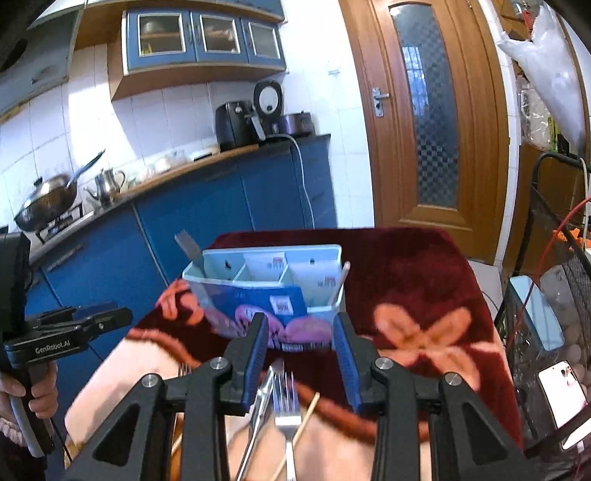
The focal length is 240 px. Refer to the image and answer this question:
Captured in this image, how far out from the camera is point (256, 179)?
104.2 cm

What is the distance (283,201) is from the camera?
1222mm

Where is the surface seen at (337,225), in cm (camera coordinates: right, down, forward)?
(31.3, -11.3, 175.2)

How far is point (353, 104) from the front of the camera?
4.142 feet

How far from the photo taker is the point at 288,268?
0.28 metres

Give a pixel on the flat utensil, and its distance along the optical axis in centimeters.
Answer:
(188,244), 29.8 centimeters

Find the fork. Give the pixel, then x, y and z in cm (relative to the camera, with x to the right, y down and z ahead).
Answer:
[286, 406], at (-1.0, 16.4, 19.4)

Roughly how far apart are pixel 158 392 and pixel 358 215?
5.427ft

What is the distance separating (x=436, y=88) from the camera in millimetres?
918

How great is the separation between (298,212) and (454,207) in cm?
94.4

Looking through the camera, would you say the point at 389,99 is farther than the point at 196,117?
No

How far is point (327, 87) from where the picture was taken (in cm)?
129.1

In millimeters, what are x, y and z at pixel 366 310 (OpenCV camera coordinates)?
(98, 95, 305)

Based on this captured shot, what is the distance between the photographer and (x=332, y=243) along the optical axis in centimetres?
48.9

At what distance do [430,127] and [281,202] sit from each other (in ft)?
3.08

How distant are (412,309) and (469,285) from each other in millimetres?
110

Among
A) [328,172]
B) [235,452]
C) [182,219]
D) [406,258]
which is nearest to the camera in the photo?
[235,452]

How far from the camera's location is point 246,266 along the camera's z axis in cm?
30.2

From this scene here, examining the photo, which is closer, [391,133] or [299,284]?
[299,284]
